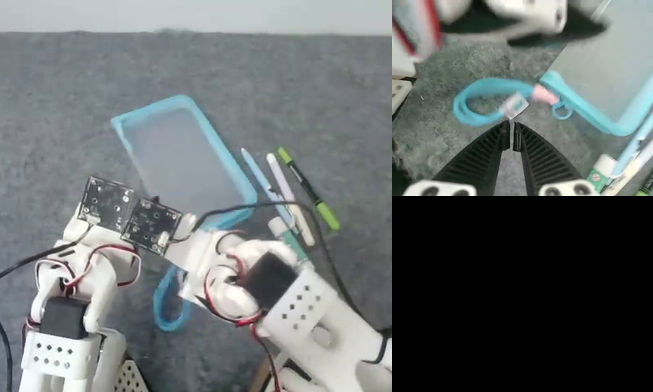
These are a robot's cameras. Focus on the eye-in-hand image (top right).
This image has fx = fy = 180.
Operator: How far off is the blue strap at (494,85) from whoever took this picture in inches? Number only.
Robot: 8.5
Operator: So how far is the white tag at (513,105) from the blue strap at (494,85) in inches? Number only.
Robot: 1.3
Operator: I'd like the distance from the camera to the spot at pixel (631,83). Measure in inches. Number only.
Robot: 9.2
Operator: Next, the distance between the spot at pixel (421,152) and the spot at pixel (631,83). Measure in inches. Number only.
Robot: 10.4
